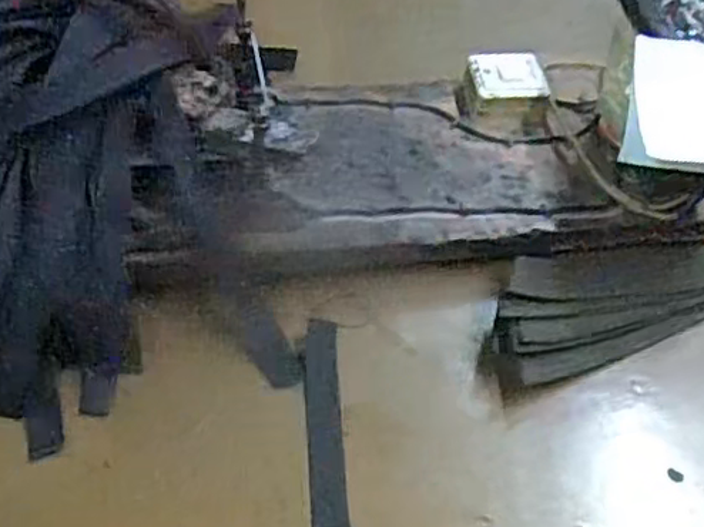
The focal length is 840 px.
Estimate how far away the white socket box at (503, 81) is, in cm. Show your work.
Opposite edges: (456, 88), (550, 88)
Physical span ≈ 6.0 cm
Span in the image = 550 − 456 = 94 px
Distance from the camera = focal length × physical span / span in the image = 840 × 6.0 / 94 = 53.6 cm
